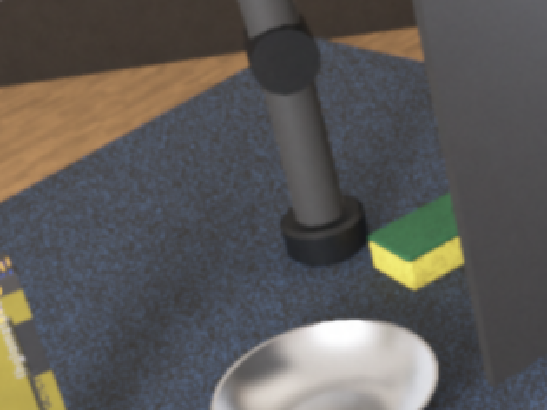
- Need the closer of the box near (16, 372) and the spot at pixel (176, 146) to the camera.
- The box near (16, 372)
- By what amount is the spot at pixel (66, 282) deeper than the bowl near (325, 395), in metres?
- 0.25 metres
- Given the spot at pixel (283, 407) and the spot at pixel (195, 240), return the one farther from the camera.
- The spot at pixel (195, 240)
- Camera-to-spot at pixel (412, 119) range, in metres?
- 1.47 metres
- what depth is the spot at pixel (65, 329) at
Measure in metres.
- 1.26 metres
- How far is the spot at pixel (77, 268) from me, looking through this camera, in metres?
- 1.35 metres
